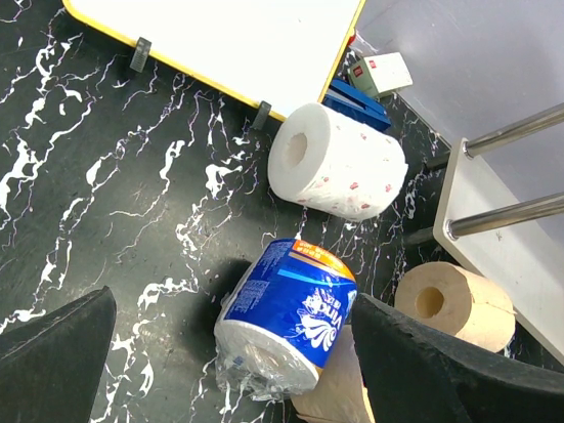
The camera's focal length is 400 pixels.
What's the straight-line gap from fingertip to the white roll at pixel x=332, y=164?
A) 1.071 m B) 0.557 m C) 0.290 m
C) 0.290 m
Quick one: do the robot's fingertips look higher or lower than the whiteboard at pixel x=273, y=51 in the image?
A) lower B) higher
A) lower
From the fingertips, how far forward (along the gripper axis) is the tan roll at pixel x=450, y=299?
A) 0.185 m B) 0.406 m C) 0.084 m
A) 0.185 m
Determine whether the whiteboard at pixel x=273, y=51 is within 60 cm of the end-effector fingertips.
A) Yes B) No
A) Yes
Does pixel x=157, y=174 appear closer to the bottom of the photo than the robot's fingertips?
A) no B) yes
A) no
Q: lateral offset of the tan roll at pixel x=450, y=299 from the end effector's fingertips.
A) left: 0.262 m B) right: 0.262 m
B) right: 0.262 m
